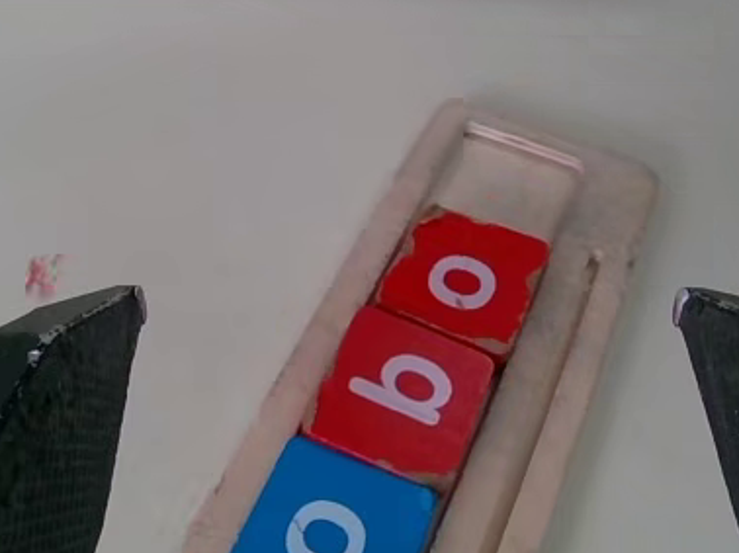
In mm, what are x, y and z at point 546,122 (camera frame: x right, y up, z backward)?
(48, 42, -210)

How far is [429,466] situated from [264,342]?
48 millimetres

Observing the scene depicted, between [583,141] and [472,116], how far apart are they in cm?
3.1

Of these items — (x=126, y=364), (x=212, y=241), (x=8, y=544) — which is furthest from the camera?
(x=212, y=241)

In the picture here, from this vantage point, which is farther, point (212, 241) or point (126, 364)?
point (212, 241)

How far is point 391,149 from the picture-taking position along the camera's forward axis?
203 mm

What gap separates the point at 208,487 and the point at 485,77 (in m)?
0.134

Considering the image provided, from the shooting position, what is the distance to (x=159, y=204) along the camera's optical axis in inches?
7.63

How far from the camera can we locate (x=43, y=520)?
0.072 metres

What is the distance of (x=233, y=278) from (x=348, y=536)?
0.224 feet

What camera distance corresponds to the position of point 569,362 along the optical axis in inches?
6.79

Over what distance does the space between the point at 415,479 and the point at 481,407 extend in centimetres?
2.2

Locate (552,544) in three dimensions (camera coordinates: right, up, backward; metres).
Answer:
(0.037, -0.054, -0.158)

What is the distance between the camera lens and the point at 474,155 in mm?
202

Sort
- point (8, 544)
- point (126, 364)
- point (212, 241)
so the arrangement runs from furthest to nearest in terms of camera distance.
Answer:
point (212, 241) → point (126, 364) → point (8, 544)

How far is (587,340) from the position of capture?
0.175 metres

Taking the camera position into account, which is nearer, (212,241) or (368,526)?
(368,526)

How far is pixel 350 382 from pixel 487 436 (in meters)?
0.031

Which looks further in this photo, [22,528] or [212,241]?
[212,241]

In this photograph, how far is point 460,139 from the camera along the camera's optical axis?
0.668 ft

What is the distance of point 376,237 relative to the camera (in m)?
0.185

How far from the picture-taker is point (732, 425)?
9.2 centimetres

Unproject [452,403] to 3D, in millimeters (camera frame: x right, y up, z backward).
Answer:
(17, -26, -157)
